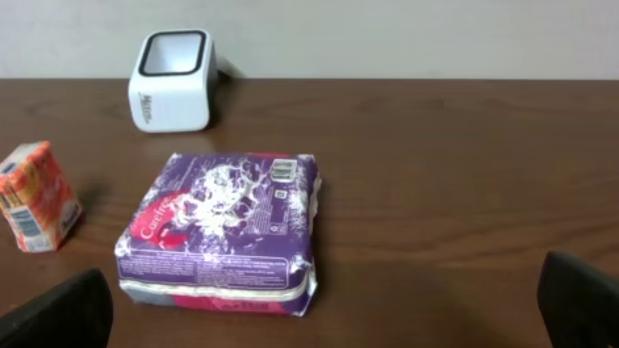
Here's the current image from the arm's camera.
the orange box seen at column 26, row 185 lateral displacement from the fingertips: Left by 209 mm
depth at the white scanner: 465 mm
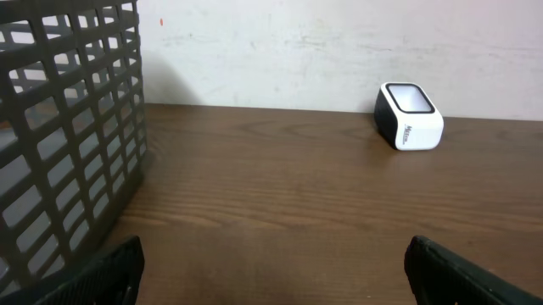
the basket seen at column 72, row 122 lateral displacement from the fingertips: Left by 149 mm
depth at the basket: 203 mm
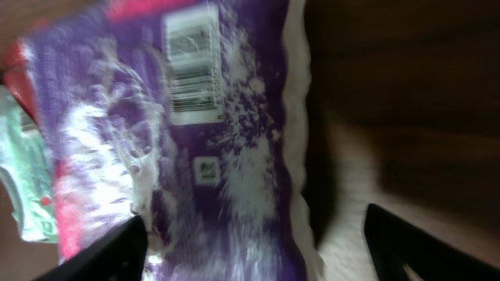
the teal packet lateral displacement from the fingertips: Left by 142 mm
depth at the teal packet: 160 mm
